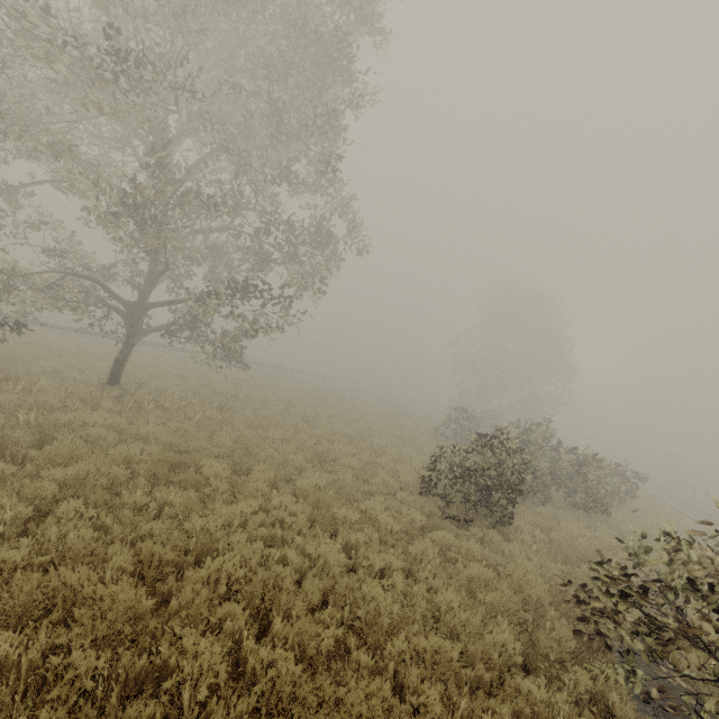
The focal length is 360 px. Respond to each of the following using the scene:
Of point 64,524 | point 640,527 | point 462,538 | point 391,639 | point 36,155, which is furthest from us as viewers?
point 640,527

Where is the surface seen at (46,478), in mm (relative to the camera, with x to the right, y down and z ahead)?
(-5841, 2213, 6711)

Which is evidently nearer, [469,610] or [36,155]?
[469,610]

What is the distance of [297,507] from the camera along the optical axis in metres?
8.12

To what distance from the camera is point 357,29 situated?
11016 mm

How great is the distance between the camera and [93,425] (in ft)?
31.7

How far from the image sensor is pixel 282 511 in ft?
25.6

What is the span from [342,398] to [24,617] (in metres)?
29.8

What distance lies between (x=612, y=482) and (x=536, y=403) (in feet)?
84.6

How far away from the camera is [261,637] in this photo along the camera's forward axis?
15.8ft

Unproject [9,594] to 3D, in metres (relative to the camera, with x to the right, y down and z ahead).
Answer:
(-3.92, 2.63, 4.02)

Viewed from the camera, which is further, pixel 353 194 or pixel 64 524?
pixel 353 194

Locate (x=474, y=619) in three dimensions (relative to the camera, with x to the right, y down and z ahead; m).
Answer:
(1.78, 4.01, 5.55)

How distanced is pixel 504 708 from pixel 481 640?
1054 millimetres

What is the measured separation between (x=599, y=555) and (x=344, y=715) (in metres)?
4.69

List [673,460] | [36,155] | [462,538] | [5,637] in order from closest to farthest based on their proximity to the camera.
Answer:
1. [5,637]
2. [462,538]
3. [36,155]
4. [673,460]

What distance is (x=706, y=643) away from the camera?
4.51 m

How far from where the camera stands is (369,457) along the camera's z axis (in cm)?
1430

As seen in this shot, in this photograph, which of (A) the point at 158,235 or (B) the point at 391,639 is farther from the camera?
(A) the point at 158,235

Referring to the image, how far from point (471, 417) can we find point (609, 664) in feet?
63.0

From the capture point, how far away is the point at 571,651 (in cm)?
555
